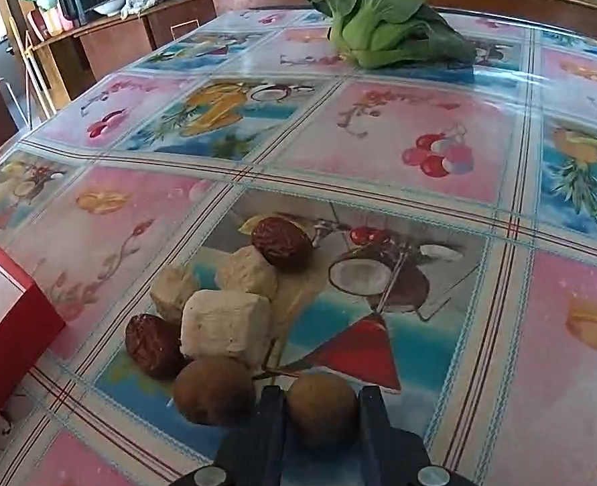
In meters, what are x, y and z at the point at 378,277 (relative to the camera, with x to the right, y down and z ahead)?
(0.030, 0.013, 0.155)

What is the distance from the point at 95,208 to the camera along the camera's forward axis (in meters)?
0.231

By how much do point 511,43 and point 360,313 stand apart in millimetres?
338

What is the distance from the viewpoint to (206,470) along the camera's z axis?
0.076m

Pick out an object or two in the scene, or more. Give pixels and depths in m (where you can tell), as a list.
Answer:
- green leafy vegetable (383, 14): 0.281 m
- red-rimmed white tray (18, 295)

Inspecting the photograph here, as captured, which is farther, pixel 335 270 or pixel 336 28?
pixel 336 28

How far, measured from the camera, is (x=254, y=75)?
340 millimetres

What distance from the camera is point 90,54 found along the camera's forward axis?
1.383 m

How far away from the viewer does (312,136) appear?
0.242 metres

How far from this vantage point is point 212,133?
26.8cm

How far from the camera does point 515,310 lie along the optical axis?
0.133 meters

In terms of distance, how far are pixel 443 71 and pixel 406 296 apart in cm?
23.2

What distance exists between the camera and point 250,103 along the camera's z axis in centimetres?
29.4

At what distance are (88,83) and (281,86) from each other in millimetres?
1939

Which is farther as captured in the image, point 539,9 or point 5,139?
point 5,139

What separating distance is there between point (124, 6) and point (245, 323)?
149.4cm

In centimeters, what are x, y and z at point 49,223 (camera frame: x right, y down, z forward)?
(-16.1, -1.7, 23.3)

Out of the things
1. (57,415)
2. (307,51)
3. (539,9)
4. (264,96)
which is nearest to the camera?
(57,415)
